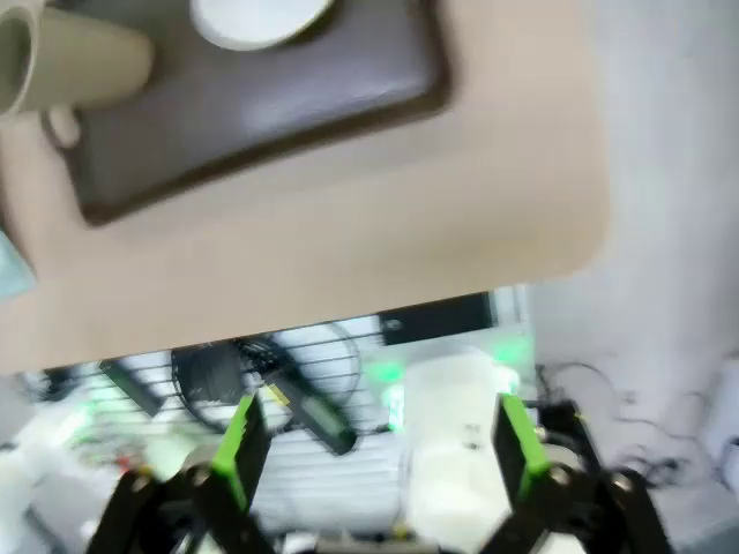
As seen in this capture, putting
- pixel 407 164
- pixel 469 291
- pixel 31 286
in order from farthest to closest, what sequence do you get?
pixel 31 286 > pixel 469 291 > pixel 407 164

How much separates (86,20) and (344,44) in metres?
0.218

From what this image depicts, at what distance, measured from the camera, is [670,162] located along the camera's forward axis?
1.105 m

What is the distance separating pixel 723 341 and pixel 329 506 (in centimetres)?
168.4

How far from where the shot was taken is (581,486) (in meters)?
0.087

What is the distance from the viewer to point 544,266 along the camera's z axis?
14.29 inches

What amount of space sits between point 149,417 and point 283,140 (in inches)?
23.14

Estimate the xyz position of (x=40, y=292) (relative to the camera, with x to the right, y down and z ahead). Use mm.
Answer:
(-447, 9, 443)

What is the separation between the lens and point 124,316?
0.436 metres

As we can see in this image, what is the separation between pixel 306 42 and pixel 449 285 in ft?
0.825

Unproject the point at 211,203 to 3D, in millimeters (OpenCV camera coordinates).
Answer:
(-152, -78, 375)

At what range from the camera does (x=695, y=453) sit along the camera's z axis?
1542 millimetres

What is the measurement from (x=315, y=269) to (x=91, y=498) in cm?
105.7

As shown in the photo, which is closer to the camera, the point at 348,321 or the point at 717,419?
the point at 348,321

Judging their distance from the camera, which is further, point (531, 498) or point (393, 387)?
point (393, 387)

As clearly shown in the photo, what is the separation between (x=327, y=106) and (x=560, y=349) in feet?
4.435

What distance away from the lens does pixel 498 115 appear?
32.0cm

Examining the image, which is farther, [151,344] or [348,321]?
[348,321]

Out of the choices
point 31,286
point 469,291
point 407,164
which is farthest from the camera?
point 31,286

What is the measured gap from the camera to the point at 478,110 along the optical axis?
32.0 cm

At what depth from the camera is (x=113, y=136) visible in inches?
13.93

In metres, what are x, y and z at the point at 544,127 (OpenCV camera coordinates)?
(0.147, -0.134, 0.318)

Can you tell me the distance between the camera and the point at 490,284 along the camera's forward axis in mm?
375
